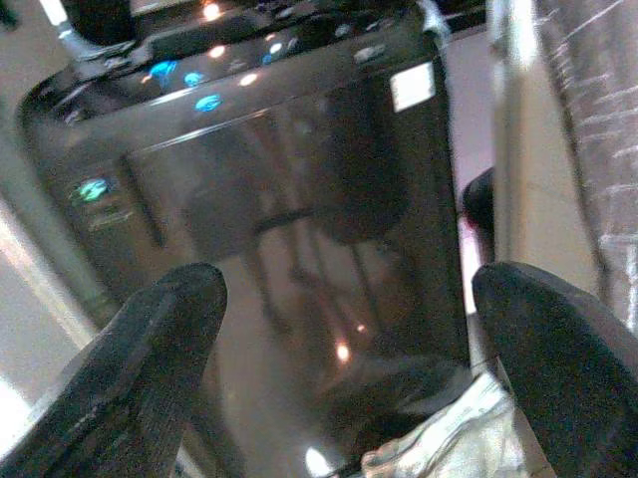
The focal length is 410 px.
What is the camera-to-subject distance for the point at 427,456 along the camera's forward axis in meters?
0.813

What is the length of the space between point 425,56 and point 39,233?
21.71 inches

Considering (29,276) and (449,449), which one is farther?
(449,449)

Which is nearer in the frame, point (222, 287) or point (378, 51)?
point (222, 287)

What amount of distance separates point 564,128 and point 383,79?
0.268m

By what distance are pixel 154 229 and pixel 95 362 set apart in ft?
1.627

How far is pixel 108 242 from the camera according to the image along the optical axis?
520 mm

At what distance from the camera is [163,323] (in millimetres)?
72

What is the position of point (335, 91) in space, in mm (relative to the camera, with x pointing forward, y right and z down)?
(525, 19, -194)

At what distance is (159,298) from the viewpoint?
7.8 centimetres

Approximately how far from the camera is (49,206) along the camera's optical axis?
1.620 feet

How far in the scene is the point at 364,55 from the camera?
524mm

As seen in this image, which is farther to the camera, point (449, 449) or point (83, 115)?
point (449, 449)

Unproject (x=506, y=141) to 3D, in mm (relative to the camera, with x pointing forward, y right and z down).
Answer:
(573, 264, -141)

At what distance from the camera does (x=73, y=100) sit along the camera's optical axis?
486 mm

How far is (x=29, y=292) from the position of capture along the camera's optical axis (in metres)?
0.456

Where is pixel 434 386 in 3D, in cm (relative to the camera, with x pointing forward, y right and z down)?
(87.1, 24.3, 31.4)

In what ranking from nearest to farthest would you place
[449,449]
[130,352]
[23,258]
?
[130,352] < [23,258] < [449,449]

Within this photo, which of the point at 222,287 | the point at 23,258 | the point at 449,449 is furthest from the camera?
the point at 449,449

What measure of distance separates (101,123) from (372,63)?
34.2cm

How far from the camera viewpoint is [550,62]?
1.096ft

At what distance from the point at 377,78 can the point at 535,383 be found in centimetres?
52.4

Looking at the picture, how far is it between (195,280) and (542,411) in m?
0.074
